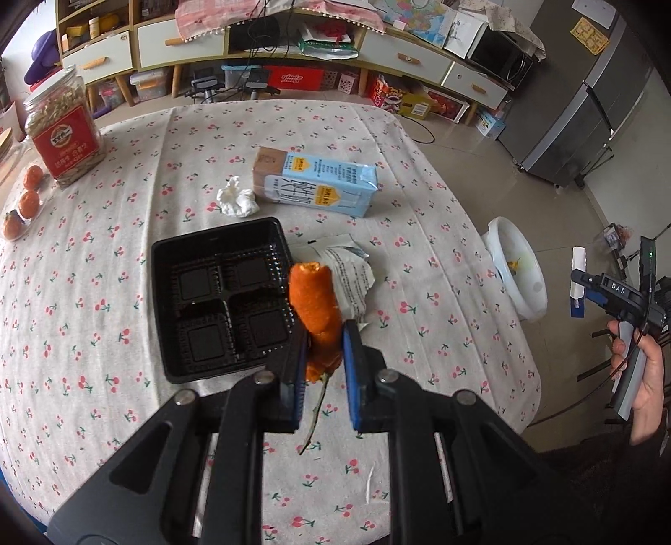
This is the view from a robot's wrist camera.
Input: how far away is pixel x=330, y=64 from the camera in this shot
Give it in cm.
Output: 93.1 cm
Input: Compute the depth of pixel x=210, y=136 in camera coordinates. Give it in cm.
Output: 28.7 cm
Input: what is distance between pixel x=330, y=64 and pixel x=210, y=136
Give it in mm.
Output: 1003 mm
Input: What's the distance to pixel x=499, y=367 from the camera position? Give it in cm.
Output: 22.2 cm
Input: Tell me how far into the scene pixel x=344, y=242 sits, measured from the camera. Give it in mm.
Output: 253 mm
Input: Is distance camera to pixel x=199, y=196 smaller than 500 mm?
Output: yep
